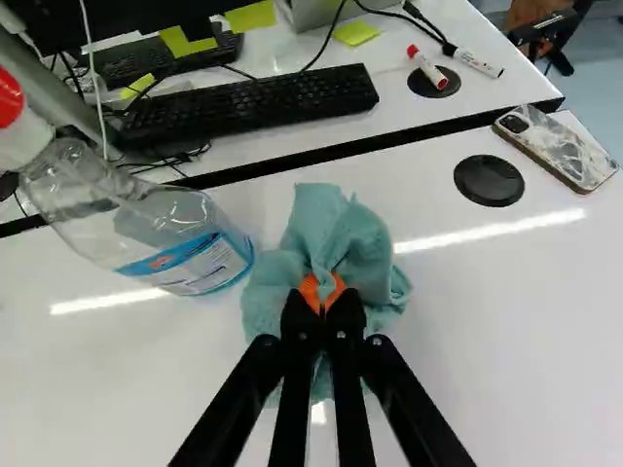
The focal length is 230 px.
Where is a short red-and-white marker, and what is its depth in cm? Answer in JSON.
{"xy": [425, 67], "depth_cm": 40.3}
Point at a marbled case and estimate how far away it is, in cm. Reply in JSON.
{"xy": [556, 148], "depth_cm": 32.4}
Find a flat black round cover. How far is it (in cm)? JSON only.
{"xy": [489, 181], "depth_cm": 32.0}
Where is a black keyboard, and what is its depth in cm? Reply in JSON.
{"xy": [252, 106], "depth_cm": 38.7}
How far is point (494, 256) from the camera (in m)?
0.281
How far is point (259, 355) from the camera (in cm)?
11.5
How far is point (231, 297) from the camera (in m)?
0.289
